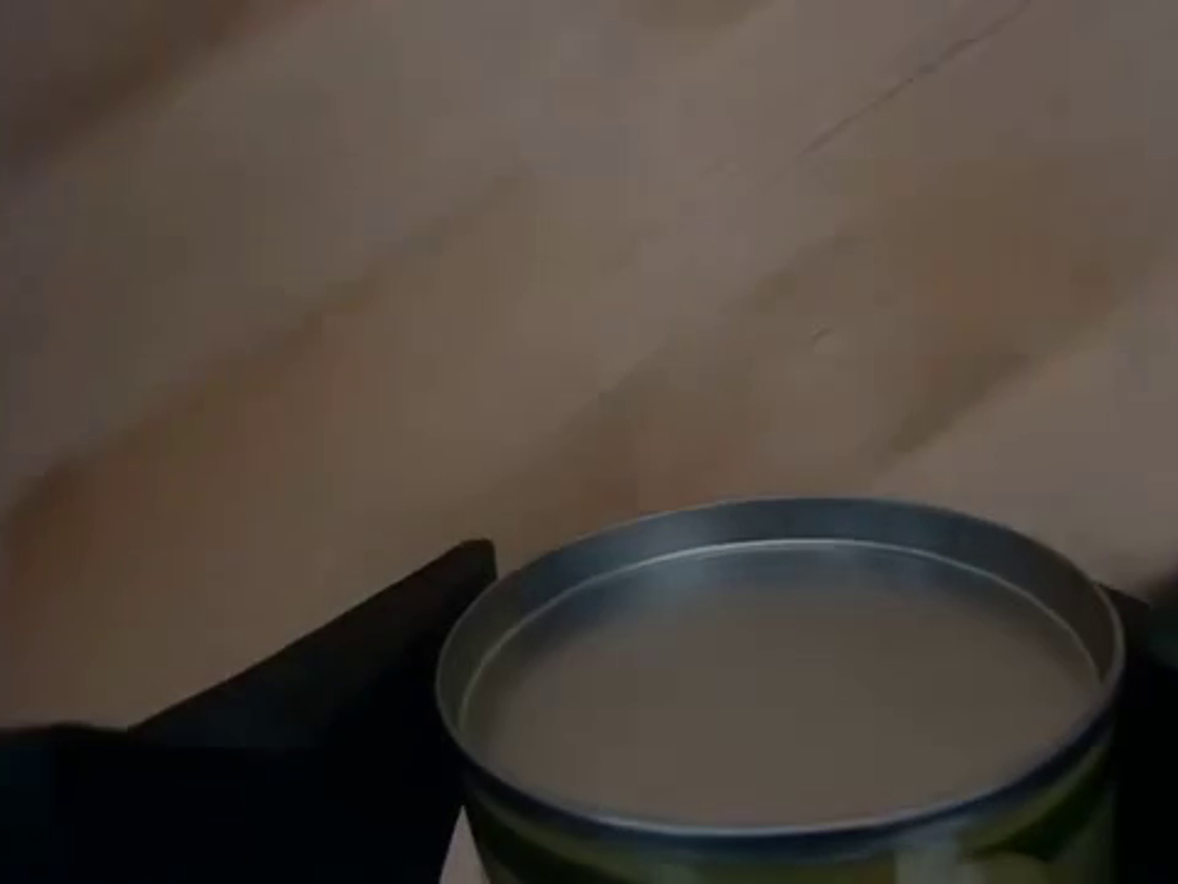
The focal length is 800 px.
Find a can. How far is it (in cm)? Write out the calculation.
Pixel: (779, 688)
Edge pixels: (438, 691), (1115, 691)
Size in pixels = 1115 − 438 = 677 px
Real size ≈ 6.8 cm
Distance = focal length × real size / size in pixels = 800 × 6.8 / 677 = 8.0 cm
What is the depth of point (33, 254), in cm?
15.0
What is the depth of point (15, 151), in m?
0.148
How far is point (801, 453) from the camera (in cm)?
17.3
